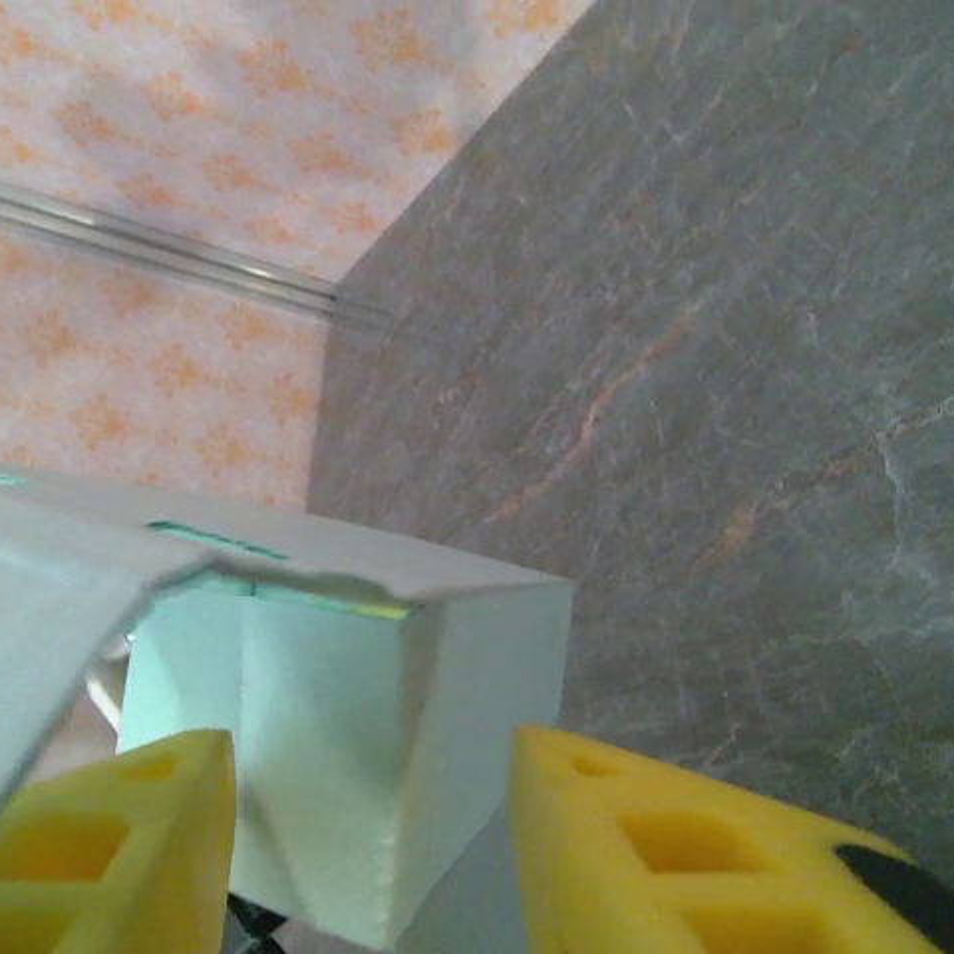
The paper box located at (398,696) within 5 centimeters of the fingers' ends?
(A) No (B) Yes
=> B
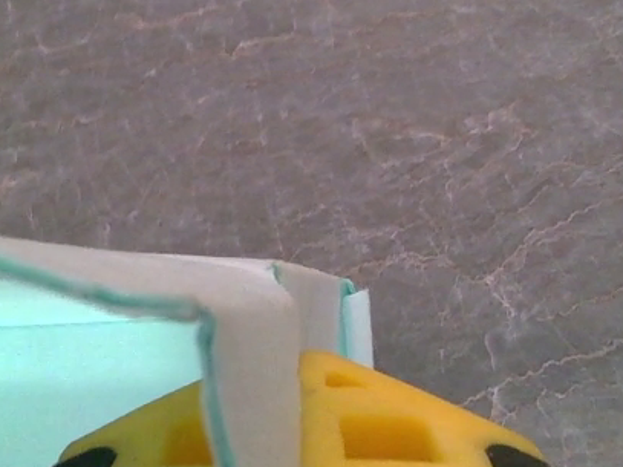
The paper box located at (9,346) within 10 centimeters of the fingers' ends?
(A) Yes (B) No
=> B
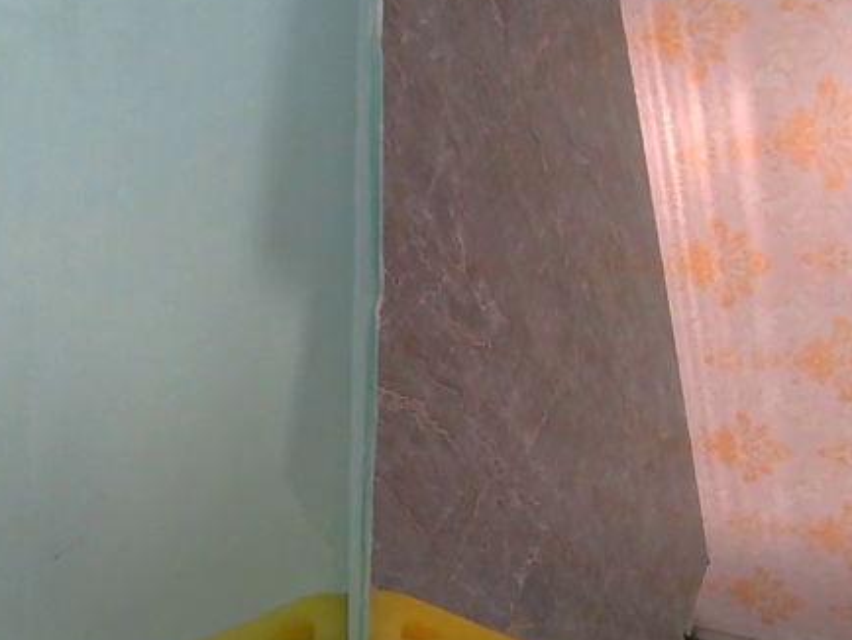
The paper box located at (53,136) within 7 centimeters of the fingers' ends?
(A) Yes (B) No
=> B
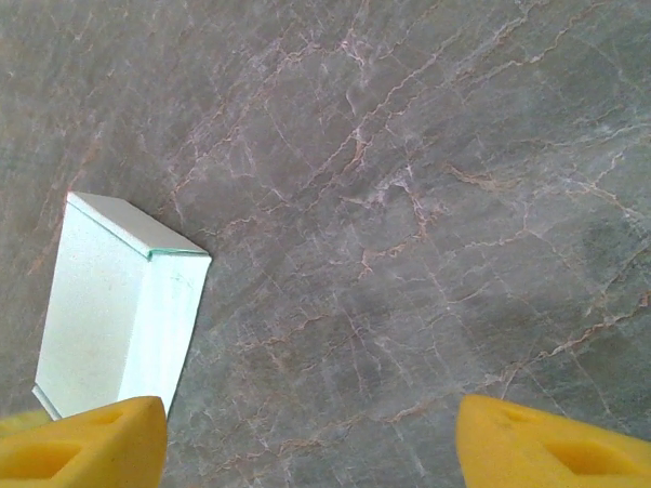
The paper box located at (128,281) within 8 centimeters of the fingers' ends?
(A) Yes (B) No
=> B
